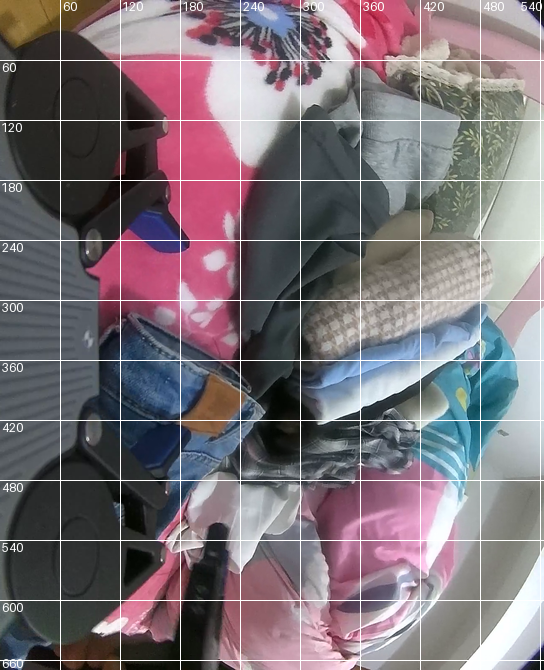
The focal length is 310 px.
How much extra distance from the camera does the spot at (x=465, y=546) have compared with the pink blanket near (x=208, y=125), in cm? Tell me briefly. Around 157.3 cm deeper.
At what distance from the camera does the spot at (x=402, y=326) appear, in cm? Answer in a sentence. Its depth is about 27.6 cm.
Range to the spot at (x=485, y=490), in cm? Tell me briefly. Estimated at 187.3 cm.
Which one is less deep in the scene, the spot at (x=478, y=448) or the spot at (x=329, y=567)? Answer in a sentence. The nearer one is the spot at (x=329, y=567).
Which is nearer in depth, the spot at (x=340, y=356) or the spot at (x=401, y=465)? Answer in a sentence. That's the spot at (x=340, y=356).
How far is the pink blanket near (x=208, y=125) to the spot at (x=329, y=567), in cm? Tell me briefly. Roughly 62.5 cm in a straight line.
